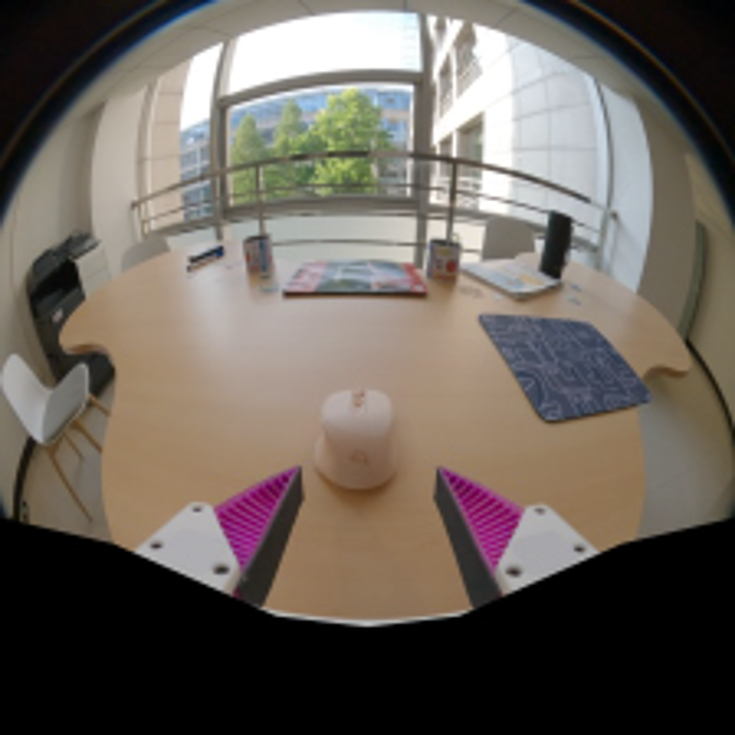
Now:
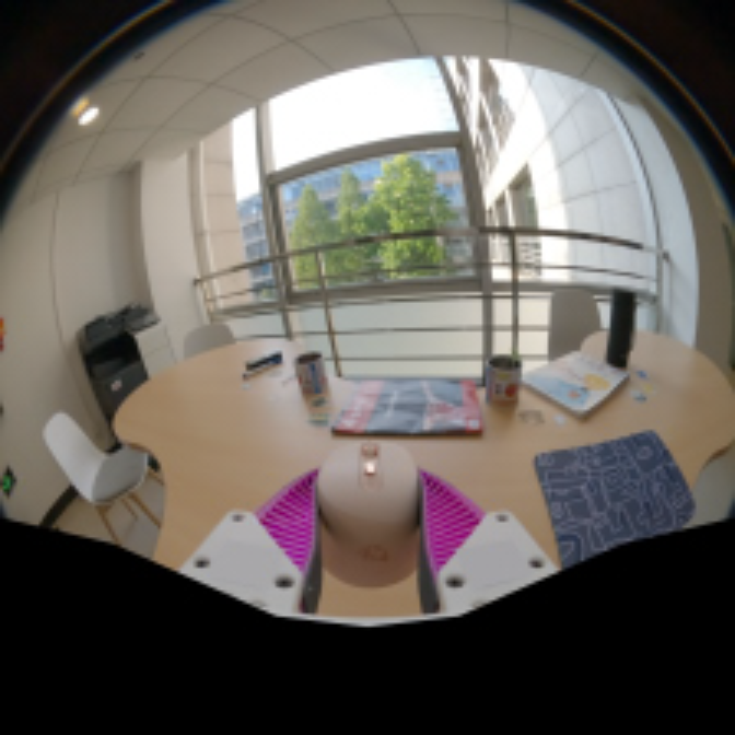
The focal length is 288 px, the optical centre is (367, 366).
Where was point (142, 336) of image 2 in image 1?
[83, 261]
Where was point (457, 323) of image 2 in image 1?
[389, 238]
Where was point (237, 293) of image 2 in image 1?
[172, 211]
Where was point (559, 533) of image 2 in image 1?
[515, 369]
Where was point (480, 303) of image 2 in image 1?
[415, 221]
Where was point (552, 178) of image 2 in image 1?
[506, 126]
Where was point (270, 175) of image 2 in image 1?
[222, 98]
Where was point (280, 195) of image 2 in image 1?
[228, 117]
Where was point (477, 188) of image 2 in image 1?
[427, 125]
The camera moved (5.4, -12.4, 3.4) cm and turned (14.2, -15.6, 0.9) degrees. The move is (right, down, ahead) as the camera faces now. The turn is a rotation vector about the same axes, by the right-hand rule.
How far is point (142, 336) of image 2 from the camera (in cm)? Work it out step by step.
In image 1: (83, 261)
Lens distortion: too large to triangulate
Estimated depth ≈ 149.3 cm
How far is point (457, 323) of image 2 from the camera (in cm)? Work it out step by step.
In image 1: (389, 238)
Lens distortion: too large to triangulate
Estimated depth ≈ 188.4 cm
